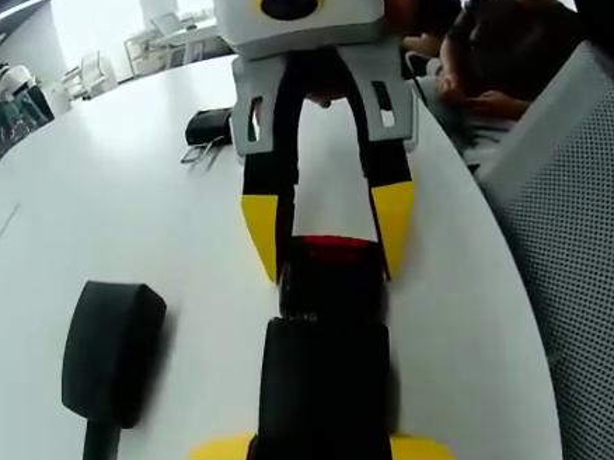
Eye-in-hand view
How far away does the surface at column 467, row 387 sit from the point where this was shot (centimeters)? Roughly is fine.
It's roughly 11 cm from the lens.
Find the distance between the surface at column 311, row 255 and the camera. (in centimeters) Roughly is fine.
About 14 cm.
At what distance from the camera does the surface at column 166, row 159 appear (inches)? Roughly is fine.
Around 10 in.
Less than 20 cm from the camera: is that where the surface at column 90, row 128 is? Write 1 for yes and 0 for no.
0
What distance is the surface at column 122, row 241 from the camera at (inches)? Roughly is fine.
About 8 in.
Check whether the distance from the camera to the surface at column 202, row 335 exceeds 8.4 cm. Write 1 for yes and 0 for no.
1
